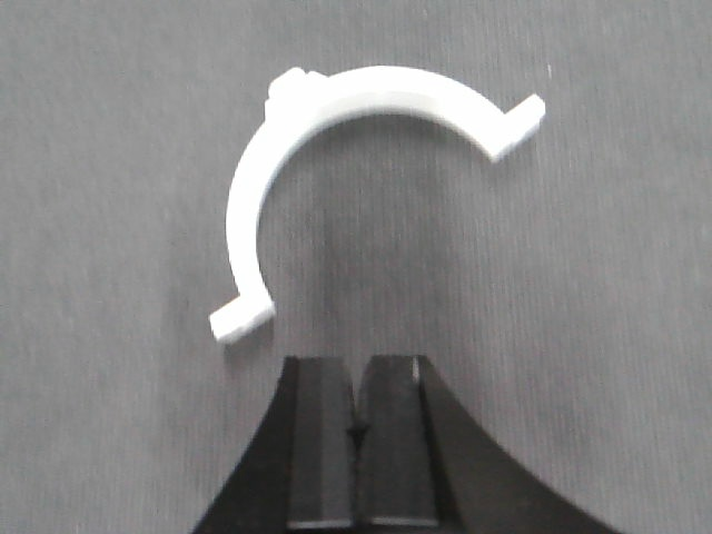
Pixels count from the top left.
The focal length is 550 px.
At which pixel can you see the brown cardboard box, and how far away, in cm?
I don't see any brown cardboard box in this image.

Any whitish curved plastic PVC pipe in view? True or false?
True

